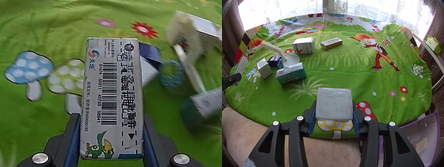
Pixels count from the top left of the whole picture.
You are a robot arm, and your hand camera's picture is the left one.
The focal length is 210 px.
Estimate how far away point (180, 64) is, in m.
0.235
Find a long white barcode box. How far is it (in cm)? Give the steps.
Location: (111, 97)
Endpoints: (82, 98), (142, 100)
Size in the image = √((142 - 82)² + (100 - 98)²) = 60 px
Real size ≈ 3.1 cm
Distance from the camera = focal length · real size / size in the image = 210 · 3.1 / 60 = 10.8 cm
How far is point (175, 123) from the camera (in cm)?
21.6
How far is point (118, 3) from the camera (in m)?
0.324
